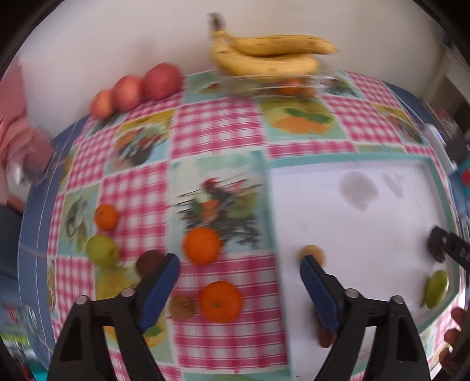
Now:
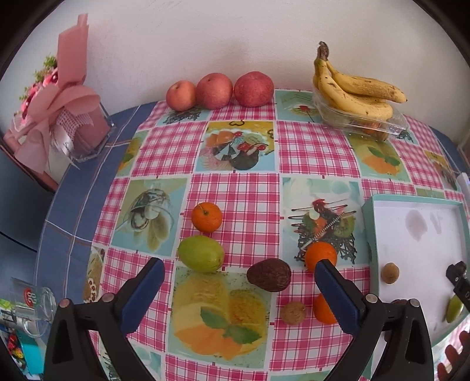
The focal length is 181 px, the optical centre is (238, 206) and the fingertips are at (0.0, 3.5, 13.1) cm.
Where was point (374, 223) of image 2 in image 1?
[273, 196]
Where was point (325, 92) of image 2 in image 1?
[219, 62]
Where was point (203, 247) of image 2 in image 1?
[97, 244]
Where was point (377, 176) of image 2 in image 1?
[293, 139]
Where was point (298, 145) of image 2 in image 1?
[194, 125]
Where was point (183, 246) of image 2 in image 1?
[87, 246]
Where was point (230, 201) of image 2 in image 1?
[128, 198]
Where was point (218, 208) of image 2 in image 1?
[114, 207]
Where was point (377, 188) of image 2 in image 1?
[291, 153]
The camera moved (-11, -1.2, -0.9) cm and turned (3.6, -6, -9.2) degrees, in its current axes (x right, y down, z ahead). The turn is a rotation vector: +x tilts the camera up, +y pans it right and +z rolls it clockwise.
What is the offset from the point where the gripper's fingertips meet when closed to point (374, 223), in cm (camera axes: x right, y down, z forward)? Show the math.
In image 1: (273, 196)
Lens distortion: too large to triangulate
Depth by eye ≈ 16.0 cm
Right of the camera ≈ 15.4 cm
Down from the camera ≈ 1.9 cm
Offset = (right, down, depth) - fingertips = (15.4, 1.9, 16.0) - (0.0, 3.5, 13.1) = (15.4, -1.6, 2.9) cm
Between the fingers? no
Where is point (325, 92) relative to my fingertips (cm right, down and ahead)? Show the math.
In image 1: (219, 62)
Lens distortion: too large to triangulate
Depth by eye ≈ 21.3 cm
Right of the camera ≈ 13.5 cm
Down from the camera ≈ -17.5 cm
Offset = (right, down, depth) - fingertips = (13.5, -17.5, 21.3) - (0.0, 3.5, 13.1) = (13.5, -21.0, 8.2) cm
Between the fingers? no
